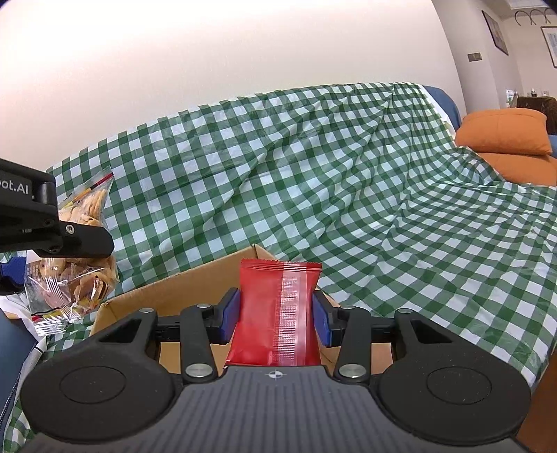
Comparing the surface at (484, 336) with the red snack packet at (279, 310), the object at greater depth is the surface at (484, 336).
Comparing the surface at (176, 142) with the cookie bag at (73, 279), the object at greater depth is the surface at (176, 142).
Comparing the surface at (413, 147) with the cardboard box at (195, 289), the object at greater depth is the surface at (413, 147).
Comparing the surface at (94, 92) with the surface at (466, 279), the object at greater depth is the surface at (94, 92).
